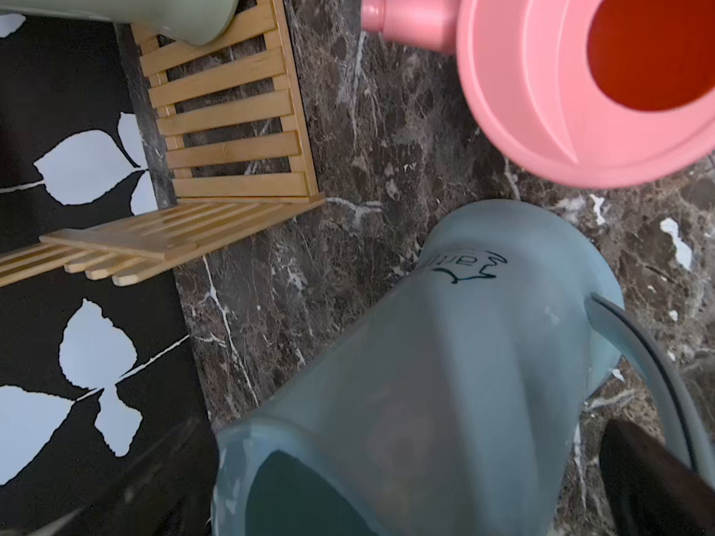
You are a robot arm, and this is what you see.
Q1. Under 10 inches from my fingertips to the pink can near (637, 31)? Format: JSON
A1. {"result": true}

